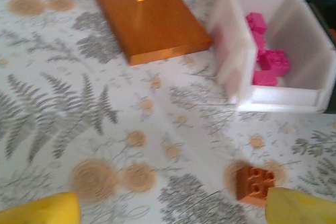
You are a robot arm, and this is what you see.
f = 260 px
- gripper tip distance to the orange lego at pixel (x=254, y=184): 174 mm.
